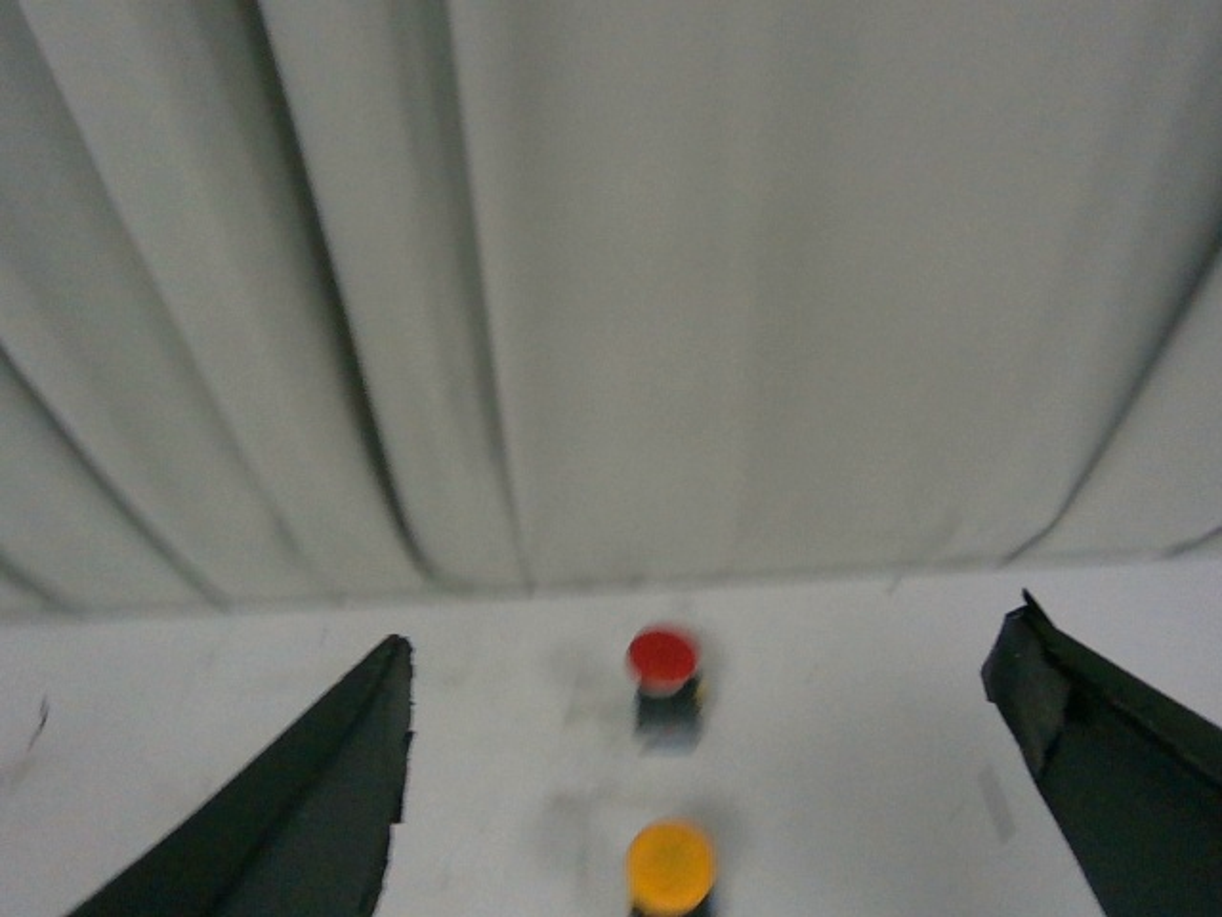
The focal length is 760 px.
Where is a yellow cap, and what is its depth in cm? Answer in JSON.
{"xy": [673, 868], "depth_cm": 31.0}
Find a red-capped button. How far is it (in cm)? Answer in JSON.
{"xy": [663, 654], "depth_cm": 39.0}
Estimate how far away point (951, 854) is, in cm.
37.1
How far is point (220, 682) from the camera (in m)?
0.49
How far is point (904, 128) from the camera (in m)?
0.31
